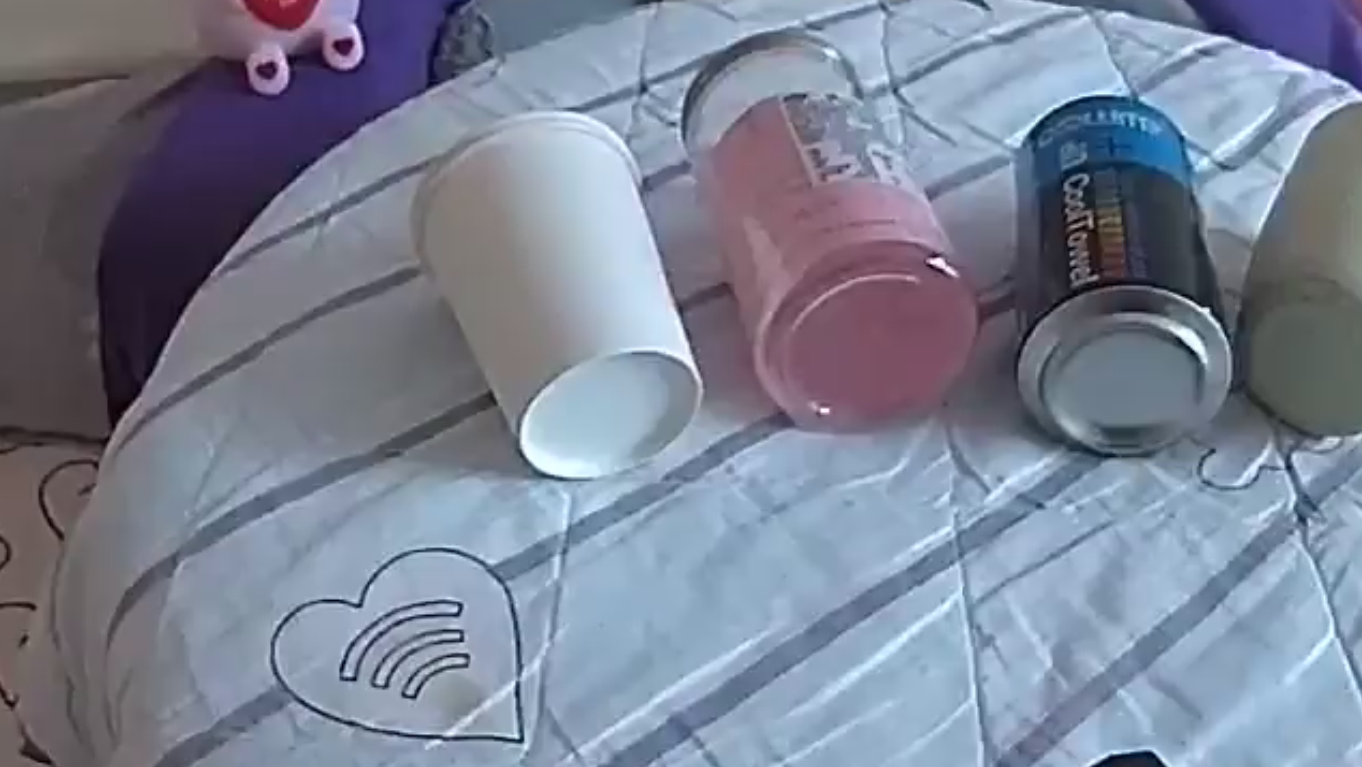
Can u tell how long the white paper cup at (x=533, y=237) is
I need it in cm. Round it. Write numbers in words. Answer: Ten centimetres
What's the distance from my viewpoint to the blue tin can at (x=1120, y=295)? I need it in cm. Round it. Write numbers in words. Answer: Thirty-three centimetres
What is the direct line distance between the blue tin can at (x=1120, y=295) and the pink jar at (x=832, y=245)? I need it in cm. Round it. Write numbers in words. Answer: Eight centimetres
